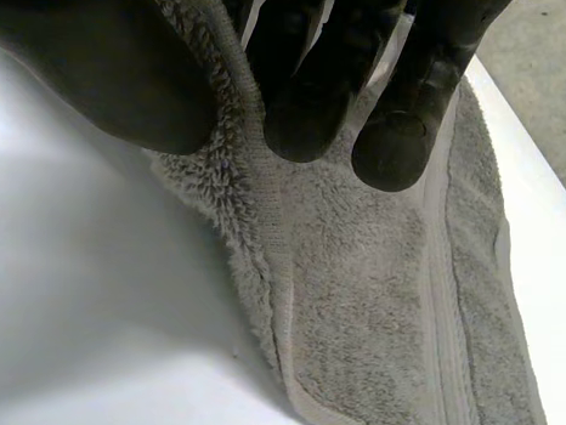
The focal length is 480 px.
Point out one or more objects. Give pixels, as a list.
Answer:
- towel (374, 319)

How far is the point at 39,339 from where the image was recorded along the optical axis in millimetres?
138

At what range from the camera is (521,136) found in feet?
2.176

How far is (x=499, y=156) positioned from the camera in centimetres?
54.6

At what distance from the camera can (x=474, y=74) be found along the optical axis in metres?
0.676

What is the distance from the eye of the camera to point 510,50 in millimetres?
724

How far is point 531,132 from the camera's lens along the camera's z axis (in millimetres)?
698

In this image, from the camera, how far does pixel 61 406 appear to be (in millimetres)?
134
